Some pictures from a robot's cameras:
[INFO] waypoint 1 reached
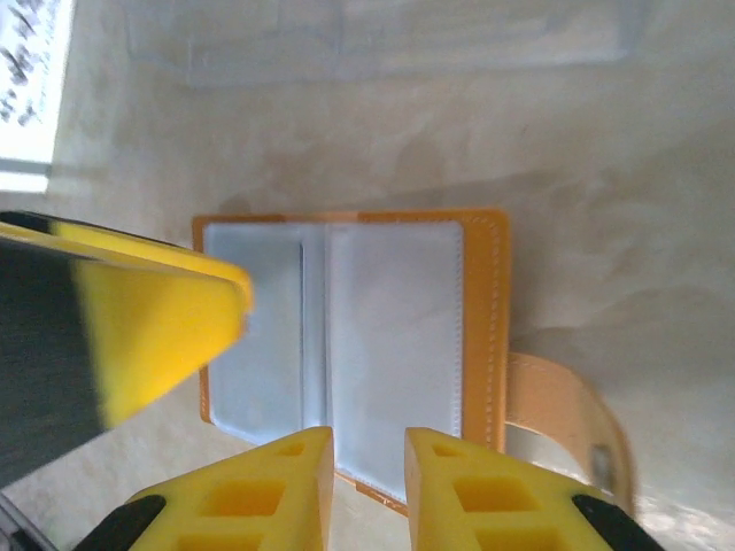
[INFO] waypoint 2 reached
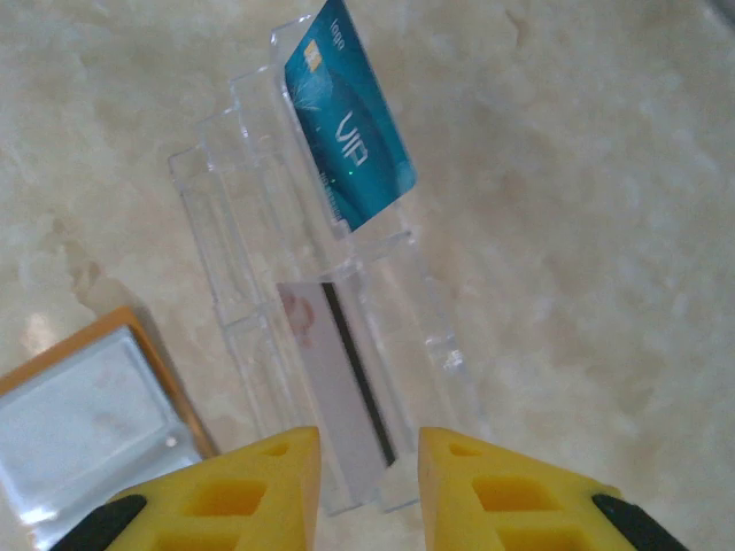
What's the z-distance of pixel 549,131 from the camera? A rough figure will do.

Somewhere near 0.28 metres.

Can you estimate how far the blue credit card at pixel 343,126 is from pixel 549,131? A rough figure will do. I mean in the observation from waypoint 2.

roughly 0.16 metres

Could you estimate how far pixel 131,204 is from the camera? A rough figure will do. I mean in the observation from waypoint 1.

The camera is 0.27 metres from pixel 131,204.

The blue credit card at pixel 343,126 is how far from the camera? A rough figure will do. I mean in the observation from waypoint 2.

It's roughly 0.19 metres from the lens.

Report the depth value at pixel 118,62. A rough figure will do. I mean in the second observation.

0.29 metres.

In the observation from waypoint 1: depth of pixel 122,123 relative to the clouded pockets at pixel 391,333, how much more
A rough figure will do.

By about 0.12 metres.

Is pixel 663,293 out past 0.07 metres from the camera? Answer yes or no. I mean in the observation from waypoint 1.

Yes.

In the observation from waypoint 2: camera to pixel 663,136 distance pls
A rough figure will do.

The camera is 0.28 metres from pixel 663,136.

